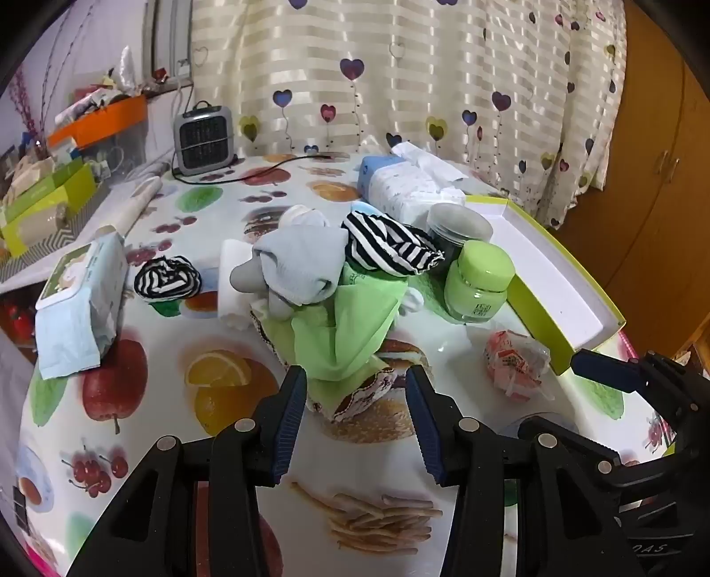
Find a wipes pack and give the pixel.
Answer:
[80,302]

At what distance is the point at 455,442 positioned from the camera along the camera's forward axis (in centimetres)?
7.2

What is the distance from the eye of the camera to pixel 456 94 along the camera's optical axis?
1.764ft

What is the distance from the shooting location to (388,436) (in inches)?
6.40

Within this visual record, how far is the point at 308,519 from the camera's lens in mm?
120

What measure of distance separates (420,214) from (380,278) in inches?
4.86

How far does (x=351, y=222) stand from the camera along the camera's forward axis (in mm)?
208

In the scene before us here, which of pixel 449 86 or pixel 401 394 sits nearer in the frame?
pixel 401 394

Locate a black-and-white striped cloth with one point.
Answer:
[391, 244]

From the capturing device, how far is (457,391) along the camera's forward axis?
189 mm

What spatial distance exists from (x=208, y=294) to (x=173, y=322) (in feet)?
0.144

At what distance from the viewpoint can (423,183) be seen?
27.7 cm

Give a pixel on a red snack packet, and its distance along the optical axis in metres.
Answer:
(515, 360), 0.179 metres

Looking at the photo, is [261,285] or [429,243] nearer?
[261,285]

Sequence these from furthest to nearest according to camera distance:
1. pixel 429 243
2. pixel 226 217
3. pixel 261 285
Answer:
pixel 226 217 > pixel 429 243 > pixel 261 285

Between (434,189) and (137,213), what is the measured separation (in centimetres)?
42.9

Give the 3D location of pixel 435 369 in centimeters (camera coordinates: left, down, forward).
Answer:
(-6.3, 5.2, 20.1)

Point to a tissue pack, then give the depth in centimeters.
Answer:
(408, 187), 28.0 centimeters

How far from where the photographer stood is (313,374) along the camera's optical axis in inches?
5.69

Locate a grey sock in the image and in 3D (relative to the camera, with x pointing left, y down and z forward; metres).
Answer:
(297, 262), at (0.033, -0.023, 0.155)

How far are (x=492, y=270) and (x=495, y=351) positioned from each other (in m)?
0.064

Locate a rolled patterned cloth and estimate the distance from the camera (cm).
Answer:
(360, 400), 15.6 cm

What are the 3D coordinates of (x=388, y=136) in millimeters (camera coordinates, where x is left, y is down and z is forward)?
(-92, -446, 638)
